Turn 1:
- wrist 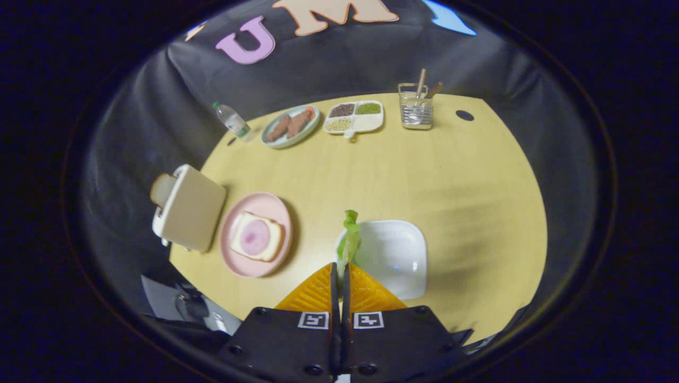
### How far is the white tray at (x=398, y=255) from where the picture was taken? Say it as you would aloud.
two hundred forty-six millimetres

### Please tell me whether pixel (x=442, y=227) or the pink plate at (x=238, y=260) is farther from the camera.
the pink plate at (x=238, y=260)

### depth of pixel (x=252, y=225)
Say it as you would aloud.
three hundred thirty millimetres

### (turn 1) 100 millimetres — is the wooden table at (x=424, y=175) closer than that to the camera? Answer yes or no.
no

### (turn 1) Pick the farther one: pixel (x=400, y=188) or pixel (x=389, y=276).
pixel (x=400, y=188)

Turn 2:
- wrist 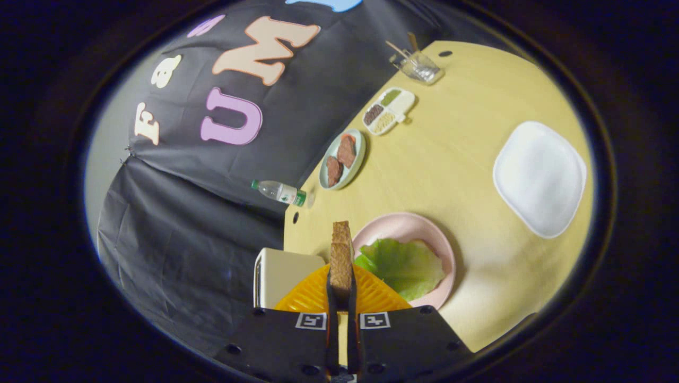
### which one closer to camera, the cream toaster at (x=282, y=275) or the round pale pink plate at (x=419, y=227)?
the round pale pink plate

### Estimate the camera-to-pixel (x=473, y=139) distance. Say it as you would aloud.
two hundred three millimetres

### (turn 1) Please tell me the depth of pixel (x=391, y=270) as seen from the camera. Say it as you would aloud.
two hundred thirty-seven millimetres

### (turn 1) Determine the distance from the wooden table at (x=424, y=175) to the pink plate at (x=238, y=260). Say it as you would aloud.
four hundred thirty-nine millimetres

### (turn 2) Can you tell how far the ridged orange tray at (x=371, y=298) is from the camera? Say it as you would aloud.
eighty-nine millimetres

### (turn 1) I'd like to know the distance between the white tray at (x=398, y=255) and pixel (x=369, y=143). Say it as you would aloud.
two hundred eighty-nine millimetres

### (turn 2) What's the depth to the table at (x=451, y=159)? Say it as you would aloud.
two hundred thirty-five millimetres

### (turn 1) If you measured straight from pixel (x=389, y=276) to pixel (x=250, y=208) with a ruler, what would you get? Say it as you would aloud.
three hundred thirty-nine millimetres

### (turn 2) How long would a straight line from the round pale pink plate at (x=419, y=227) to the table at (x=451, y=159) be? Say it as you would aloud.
one hundred thirty-four millimetres

